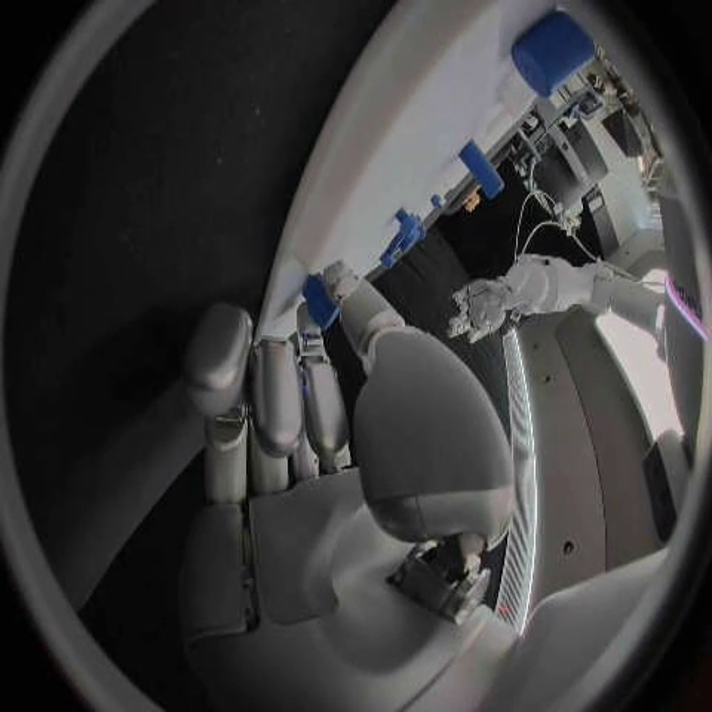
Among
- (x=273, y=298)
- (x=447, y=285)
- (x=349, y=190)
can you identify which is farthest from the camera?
(x=447, y=285)

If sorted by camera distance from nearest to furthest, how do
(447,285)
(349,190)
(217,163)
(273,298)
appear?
(217,163) < (349,190) < (273,298) < (447,285)

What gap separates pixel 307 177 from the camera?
2.23 inches

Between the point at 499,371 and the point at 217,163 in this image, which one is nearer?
the point at 217,163

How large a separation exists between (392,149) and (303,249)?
0.150 ft

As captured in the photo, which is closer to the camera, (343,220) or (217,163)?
(217,163)

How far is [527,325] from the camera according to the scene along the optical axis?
2.27m

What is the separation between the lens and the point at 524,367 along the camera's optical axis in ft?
6.96

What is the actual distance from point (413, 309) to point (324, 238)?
1293 mm

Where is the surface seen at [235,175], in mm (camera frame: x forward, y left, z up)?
(40, 31, 39)

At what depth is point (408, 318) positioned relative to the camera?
1206 millimetres

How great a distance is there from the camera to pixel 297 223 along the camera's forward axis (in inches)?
2.75

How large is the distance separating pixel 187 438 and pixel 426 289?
158.3cm

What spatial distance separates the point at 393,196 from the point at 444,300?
5.641 ft

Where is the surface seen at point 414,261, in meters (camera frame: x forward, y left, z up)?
(1.481, -0.513, 0.600)

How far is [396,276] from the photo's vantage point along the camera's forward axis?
127.5 centimetres

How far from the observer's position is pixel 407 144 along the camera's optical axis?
52 mm

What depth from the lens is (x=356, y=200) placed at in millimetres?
62

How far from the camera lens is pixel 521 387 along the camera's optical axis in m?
2.01

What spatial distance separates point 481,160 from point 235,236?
0.16 meters

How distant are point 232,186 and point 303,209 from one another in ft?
0.09

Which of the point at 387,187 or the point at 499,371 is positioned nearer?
the point at 387,187

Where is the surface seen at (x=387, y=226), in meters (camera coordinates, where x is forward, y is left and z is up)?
(0.130, -0.027, 0.074)
